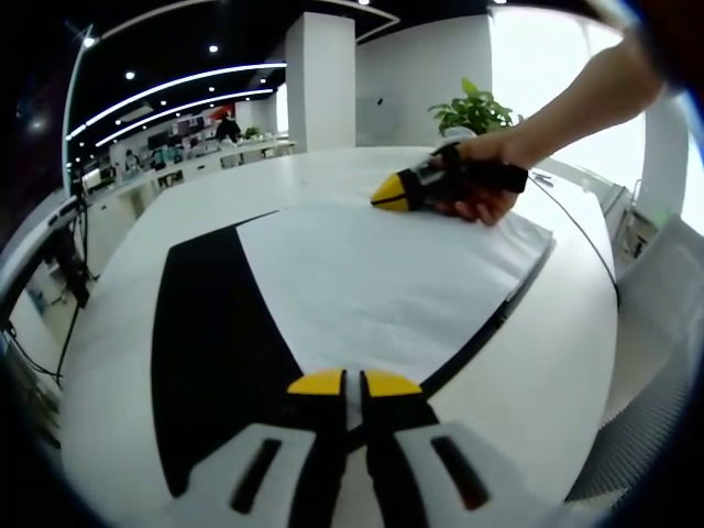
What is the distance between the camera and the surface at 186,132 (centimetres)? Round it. 321cm
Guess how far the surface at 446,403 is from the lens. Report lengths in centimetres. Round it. 10cm
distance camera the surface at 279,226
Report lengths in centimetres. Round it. 29cm
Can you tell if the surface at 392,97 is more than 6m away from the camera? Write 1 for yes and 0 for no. 0
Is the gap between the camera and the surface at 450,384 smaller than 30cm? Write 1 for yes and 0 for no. 1
